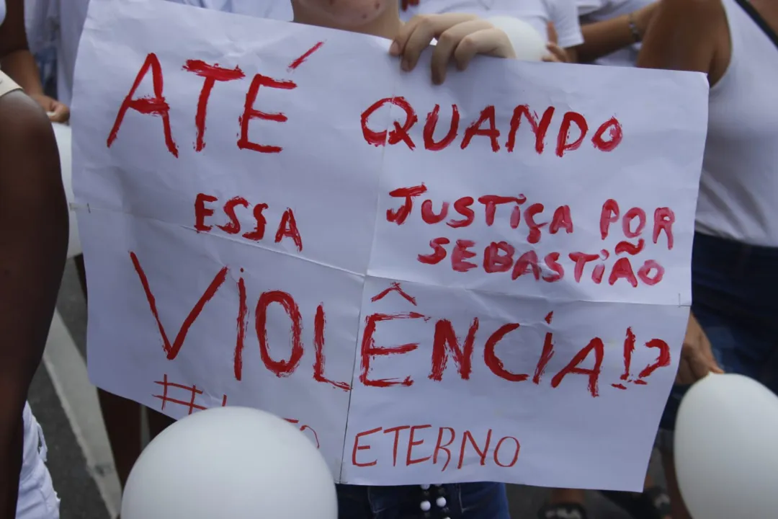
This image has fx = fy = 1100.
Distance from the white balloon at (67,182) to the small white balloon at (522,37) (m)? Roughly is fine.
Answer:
0.7 m
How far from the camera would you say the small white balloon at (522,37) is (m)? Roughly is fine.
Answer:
1.3 m
